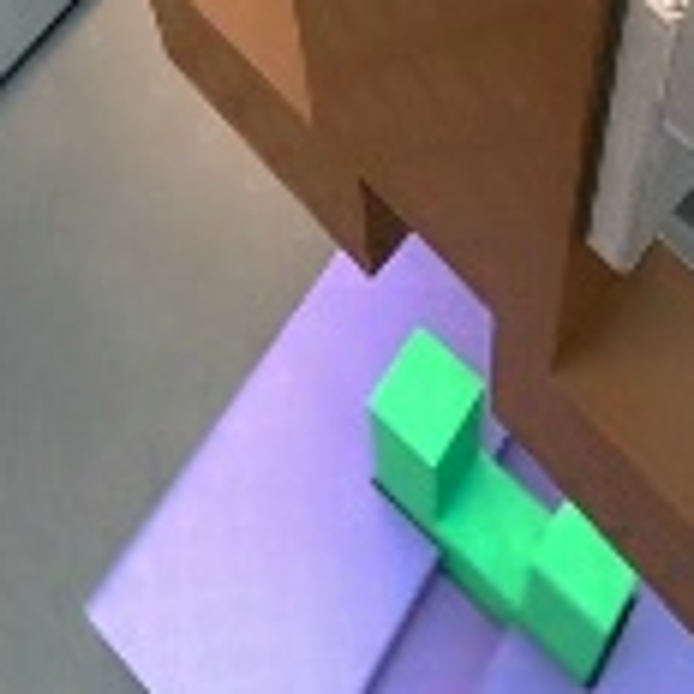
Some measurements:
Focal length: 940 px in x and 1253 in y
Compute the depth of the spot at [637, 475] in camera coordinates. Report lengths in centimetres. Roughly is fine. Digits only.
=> 15
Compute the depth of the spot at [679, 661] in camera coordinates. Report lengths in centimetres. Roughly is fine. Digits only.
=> 35
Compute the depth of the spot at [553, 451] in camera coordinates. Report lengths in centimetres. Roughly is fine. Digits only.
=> 17
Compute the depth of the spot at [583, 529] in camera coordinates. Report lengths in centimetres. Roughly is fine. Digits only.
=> 31
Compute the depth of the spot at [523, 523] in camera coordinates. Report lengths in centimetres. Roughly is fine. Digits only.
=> 36
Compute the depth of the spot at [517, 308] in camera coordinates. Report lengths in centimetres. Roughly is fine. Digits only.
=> 15
